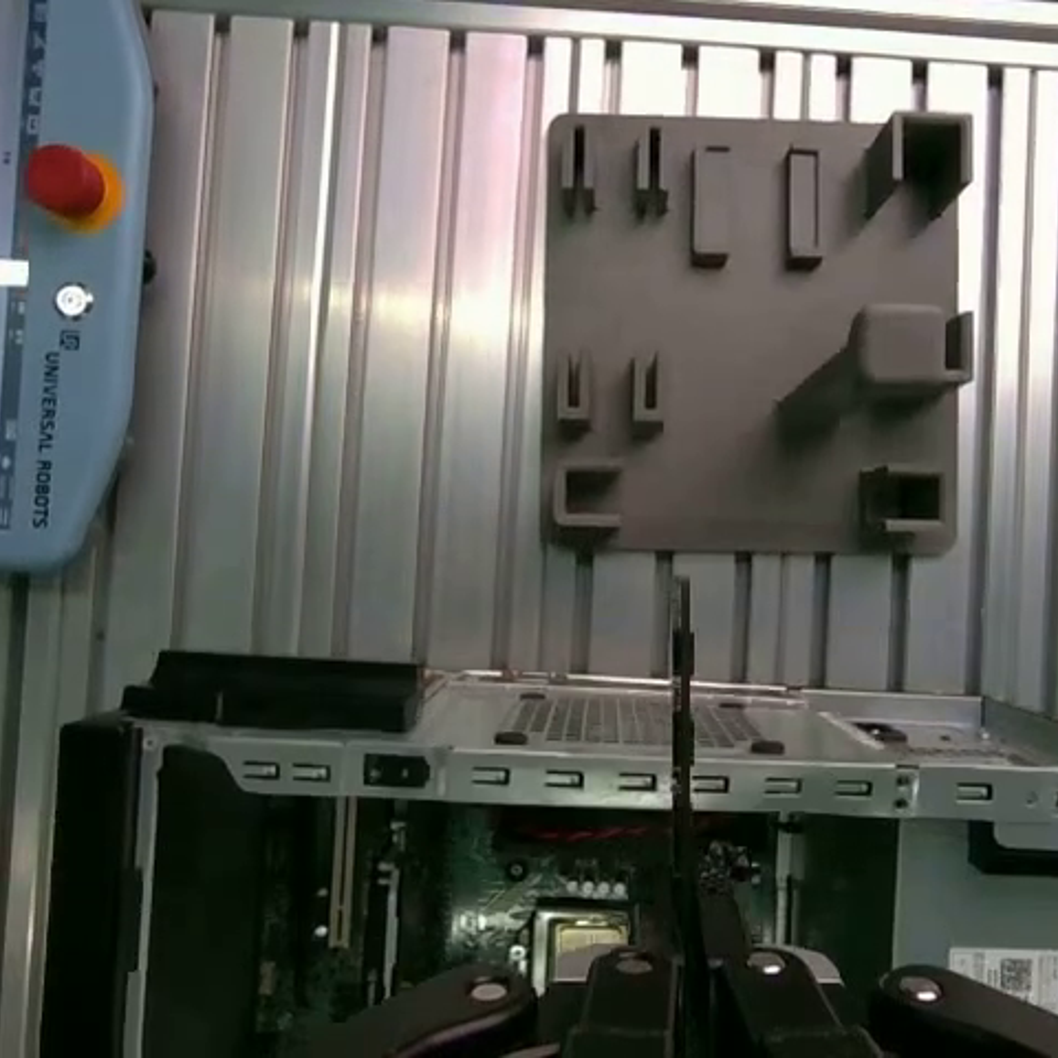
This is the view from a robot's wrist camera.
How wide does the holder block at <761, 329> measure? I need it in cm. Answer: 20.2 centimetres
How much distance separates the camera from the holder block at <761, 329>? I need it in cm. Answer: 43.3 centimetres
